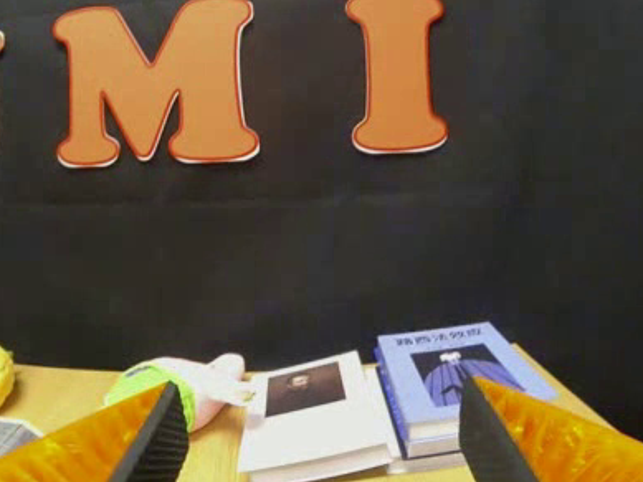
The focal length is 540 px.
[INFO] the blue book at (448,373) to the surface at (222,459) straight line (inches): 11.3
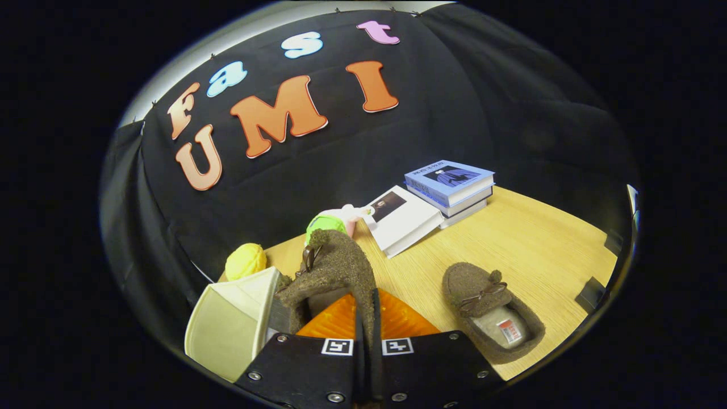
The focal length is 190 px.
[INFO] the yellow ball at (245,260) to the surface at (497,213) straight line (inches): 28.0
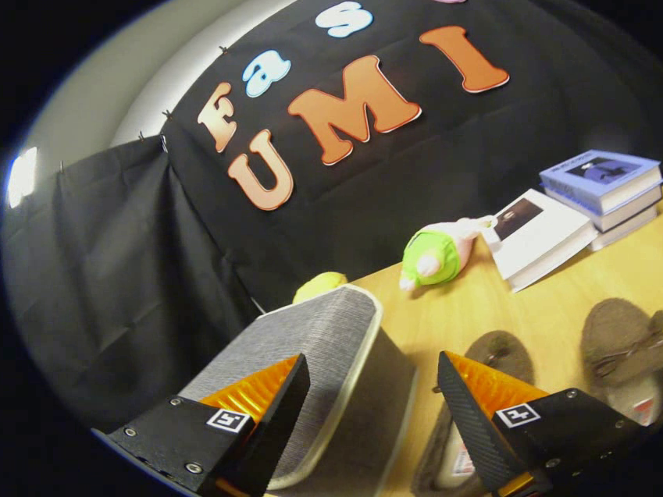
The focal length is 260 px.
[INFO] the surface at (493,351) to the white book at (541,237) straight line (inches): 8.3
